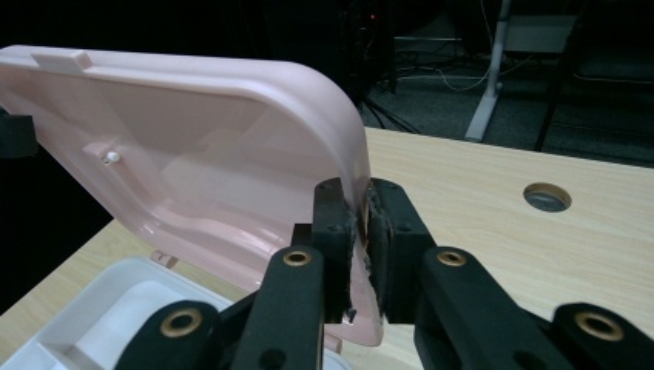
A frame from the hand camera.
<question>Depth of the spot at pixel column 437, row 110 from the viewer?</question>
<answer>Approximately 165.9 centimeters.</answer>
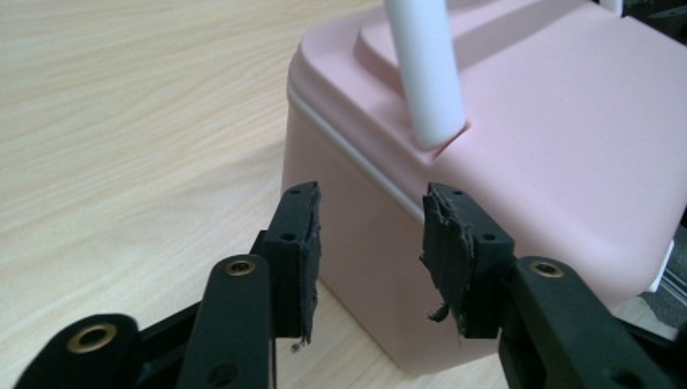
<question>Depth of the spot at pixel column 39, row 243 from the viewer?</question>
<answer>Approximately 21.4 centimeters.</answer>
